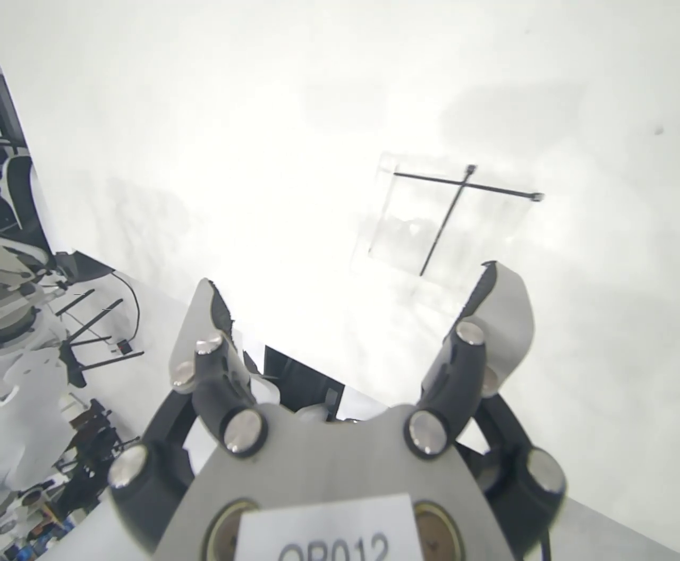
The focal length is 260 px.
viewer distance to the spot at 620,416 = 184 mm
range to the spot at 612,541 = 963 mm
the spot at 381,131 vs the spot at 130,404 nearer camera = the spot at 381,131
